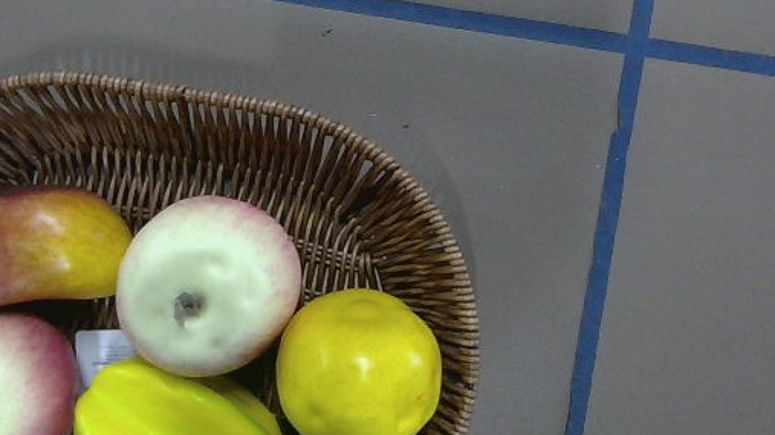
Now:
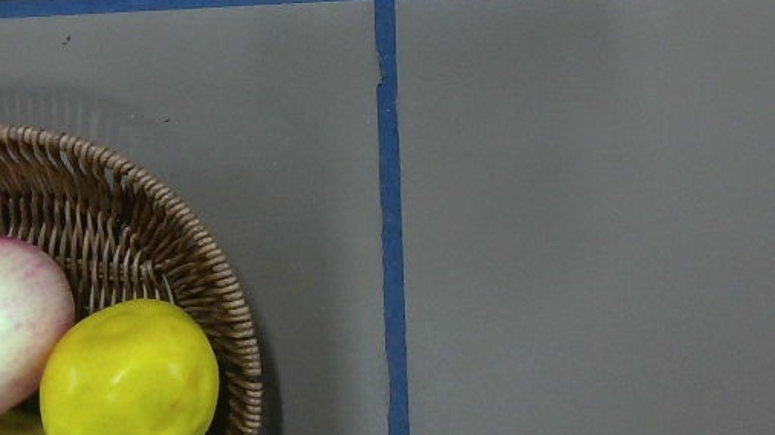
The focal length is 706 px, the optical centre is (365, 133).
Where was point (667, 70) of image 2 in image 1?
out of view
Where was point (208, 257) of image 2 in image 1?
[451, 264]
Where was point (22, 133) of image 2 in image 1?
[301, 114]
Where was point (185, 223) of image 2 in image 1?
[436, 229]
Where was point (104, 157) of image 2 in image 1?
[373, 152]
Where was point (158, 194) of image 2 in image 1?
[416, 196]
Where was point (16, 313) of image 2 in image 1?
[277, 281]
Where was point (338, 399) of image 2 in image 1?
[516, 420]
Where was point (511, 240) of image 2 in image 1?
[710, 304]
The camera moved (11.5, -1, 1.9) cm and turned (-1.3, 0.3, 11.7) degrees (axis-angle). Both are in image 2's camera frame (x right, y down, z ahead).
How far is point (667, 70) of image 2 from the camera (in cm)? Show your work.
Match in image 1: out of view, so can't triangulate
Depth: about 33.2 cm
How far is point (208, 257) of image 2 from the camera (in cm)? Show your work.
Match in image 1: (451, 264)
Lens distortion: small
Without the rotation = (451, 264) rotated by (1.3, -0.3, -11.7) degrees = (470, 228)
Disparity in x = 470 - 208 = 262 px
Pixels from centre = 470 - 365 = 105 px
Depth = (focal length * move right - pixels from centre * move ahead) / disparity = (706 * 11.5 - 105 * 1.9) / 262 = (8119 - 199.5) / 262 = 7919.5 / 262 = 30.2 cm
